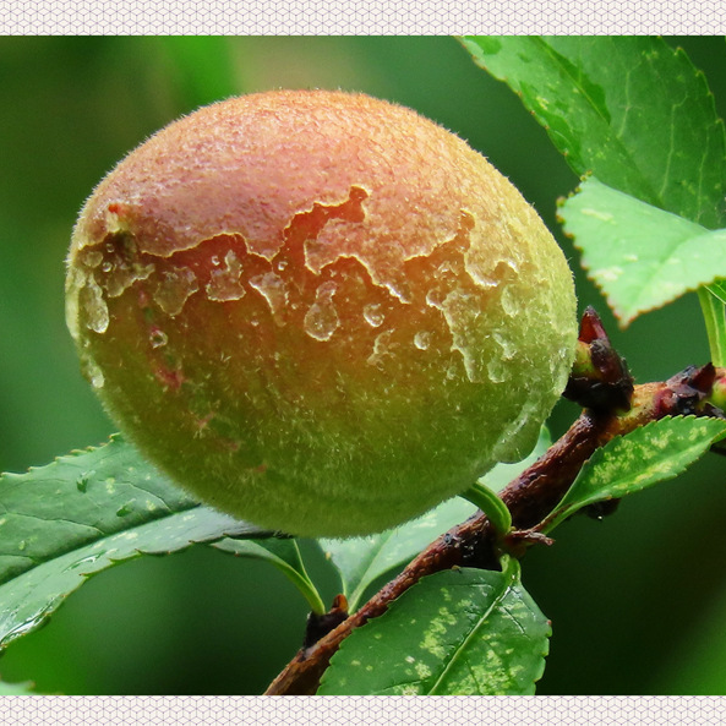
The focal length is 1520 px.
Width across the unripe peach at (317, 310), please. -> about 3.5 cm
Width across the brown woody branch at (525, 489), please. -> about 0.4 cm
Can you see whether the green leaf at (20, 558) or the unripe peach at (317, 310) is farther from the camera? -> the green leaf
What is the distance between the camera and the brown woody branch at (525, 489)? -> about 12.7 cm
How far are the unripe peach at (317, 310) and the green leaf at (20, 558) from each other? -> about 4.7 cm
